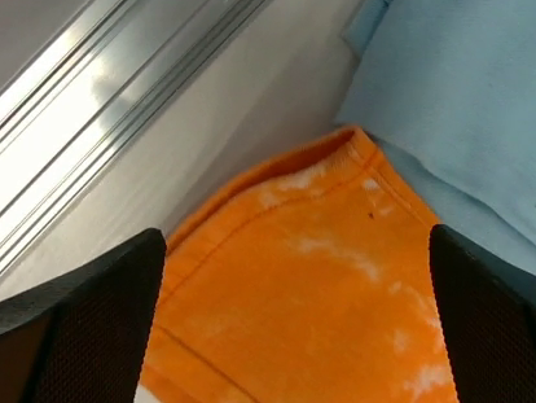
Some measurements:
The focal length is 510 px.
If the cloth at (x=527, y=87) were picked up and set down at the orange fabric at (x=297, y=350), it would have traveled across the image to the left.
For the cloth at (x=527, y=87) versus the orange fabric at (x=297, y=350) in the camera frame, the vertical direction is up.
